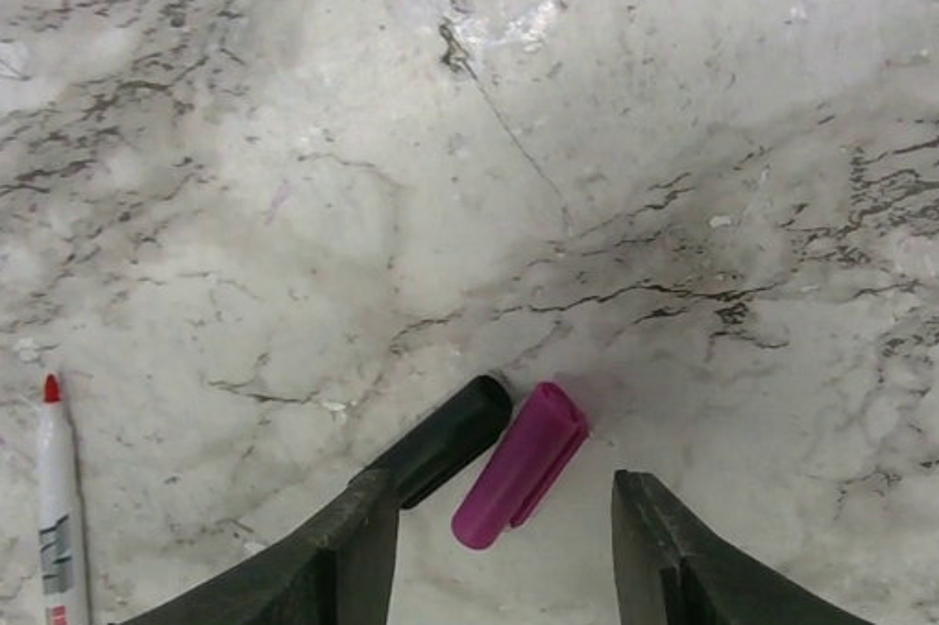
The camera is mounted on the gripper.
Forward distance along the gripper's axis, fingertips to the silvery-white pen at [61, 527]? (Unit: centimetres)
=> 2.5cm.
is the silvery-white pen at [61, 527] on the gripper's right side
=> No.
